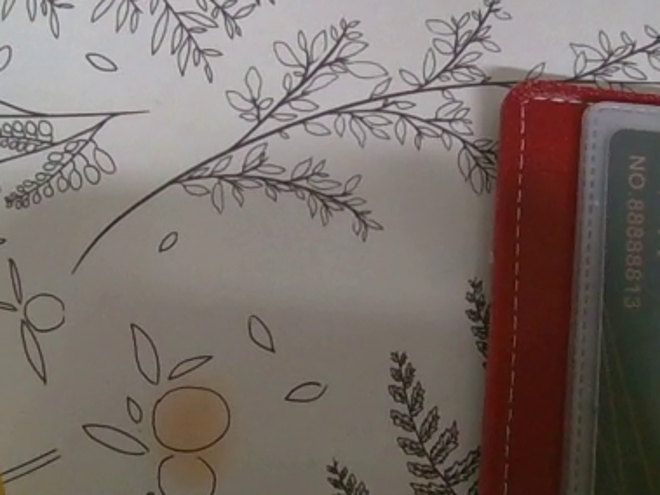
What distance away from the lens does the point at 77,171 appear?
0.12 metres

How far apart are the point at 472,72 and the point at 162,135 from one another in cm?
5.6

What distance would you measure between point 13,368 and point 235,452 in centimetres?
4.0

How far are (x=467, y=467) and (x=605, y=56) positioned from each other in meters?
0.08

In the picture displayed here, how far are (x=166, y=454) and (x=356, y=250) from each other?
0.05 m

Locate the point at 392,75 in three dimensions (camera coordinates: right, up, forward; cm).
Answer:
(1.1, 3.0, 11.9)

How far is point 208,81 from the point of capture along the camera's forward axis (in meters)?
0.12

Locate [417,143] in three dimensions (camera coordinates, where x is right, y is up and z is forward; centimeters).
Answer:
(1.5, 1.8, 11.9)

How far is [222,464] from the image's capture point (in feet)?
0.37

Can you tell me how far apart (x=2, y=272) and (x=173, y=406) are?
0.04 metres

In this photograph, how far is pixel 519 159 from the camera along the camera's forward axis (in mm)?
112

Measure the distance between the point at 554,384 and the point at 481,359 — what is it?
0.042ft

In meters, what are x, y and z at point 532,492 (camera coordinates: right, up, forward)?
(0.032, -0.039, 0.108)

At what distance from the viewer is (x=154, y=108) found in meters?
0.12

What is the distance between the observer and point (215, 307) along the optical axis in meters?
0.12

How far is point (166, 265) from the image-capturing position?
11.5 centimetres

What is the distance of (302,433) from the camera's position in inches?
4.50

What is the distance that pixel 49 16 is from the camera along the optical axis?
11.8 centimetres
